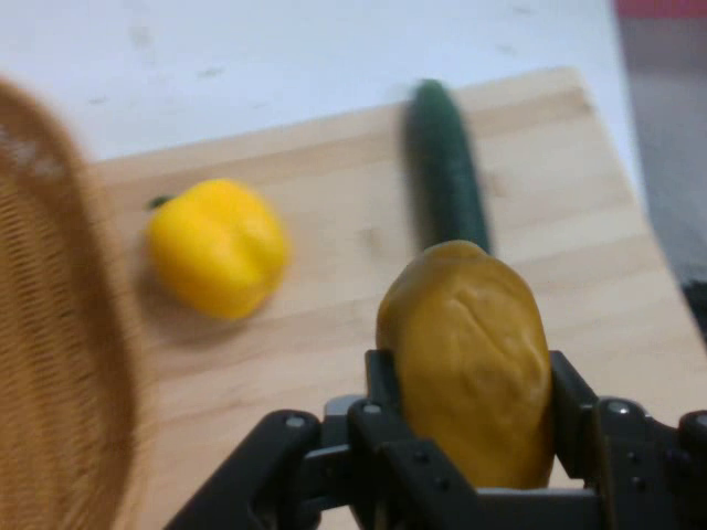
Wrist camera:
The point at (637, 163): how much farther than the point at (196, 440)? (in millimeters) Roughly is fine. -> 88
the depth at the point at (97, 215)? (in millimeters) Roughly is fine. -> 375
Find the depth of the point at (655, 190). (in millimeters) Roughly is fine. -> 1070
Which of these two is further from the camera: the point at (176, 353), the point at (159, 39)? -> point at (159, 39)
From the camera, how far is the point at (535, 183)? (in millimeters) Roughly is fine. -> 468
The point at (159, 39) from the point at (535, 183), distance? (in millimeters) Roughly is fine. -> 300
